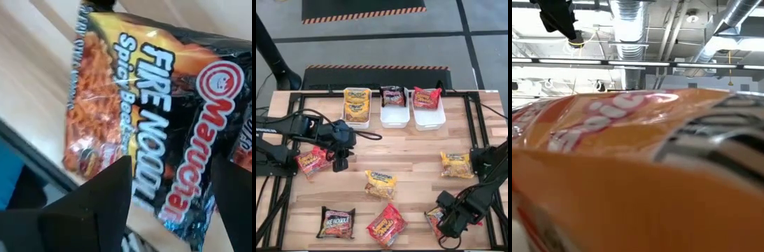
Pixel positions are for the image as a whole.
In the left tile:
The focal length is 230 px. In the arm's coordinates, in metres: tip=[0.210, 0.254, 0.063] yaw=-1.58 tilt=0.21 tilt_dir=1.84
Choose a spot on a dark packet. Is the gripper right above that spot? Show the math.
Dark packet: at (156, 105)
Spot straight below the gripper: (177, 154)
Gap right in the image ~ -0.012 m
Gap up in the image ~ 0.025 m
Image right, in the arm's axes = (cos(yaw), sin(yaw)) = (cos(-1.58), sin(-1.58)) = (-0.009, -1.000)
Image up, in the arm's axes = (-sin(yaw), cos(yaw)) = (1.000, -0.009)
Move = gap right * image right + gap up * image up = -0.012 * (-0.009, -1.000) + 0.025 * (1.000, -0.009) = (0.025, 0.012) m
Target = tip + move = (0.210, 0.254) + (0.025, 0.012) = (0.235, 0.266) m
Length of the move = sqrt(0.025**2 + 0.012**2) = 0.028 m
Lined up (within 0.02 m)? 0.028 >= 0.02, so no
